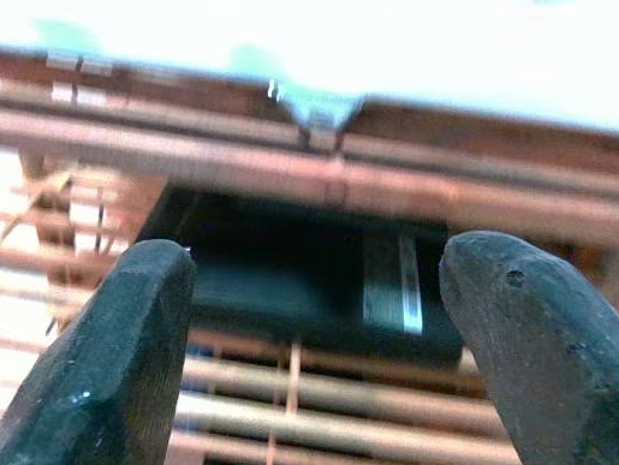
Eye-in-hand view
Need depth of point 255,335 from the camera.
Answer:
The depth is 13.5 inches.
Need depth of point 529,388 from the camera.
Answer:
The depth is 3.0 inches.
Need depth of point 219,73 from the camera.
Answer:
The depth is 9.4 inches.
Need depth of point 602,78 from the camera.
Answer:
The depth is 9.2 inches.
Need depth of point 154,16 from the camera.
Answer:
The depth is 8.8 inches.
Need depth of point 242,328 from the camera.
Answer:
The depth is 13.4 inches.
